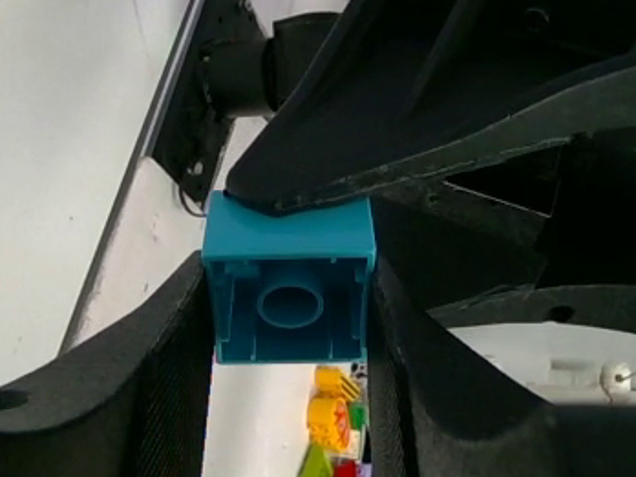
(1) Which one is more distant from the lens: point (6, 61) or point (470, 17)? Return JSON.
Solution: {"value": "point (6, 61)"}
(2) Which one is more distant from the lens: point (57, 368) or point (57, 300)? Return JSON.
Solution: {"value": "point (57, 300)"}
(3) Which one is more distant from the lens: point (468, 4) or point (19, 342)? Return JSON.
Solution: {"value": "point (19, 342)"}
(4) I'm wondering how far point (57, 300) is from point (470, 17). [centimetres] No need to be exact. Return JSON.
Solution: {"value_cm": 36}
